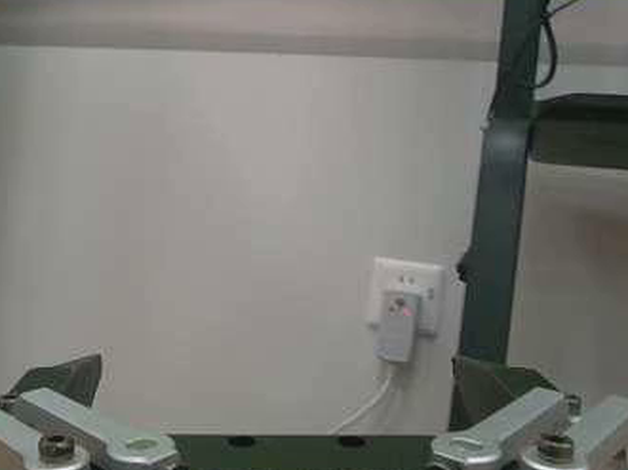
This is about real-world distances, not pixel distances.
The Euclidean distance from pixel x=63, y=337 to pixel x=67, y=174 measures 0.234 m.
From pixel x=181, y=137 to pixel x=257, y=35 it is 0.173 m.
The 3D distance between pixel x=421, y=14 and pixel x=240, y=12 comes to 0.241 m.
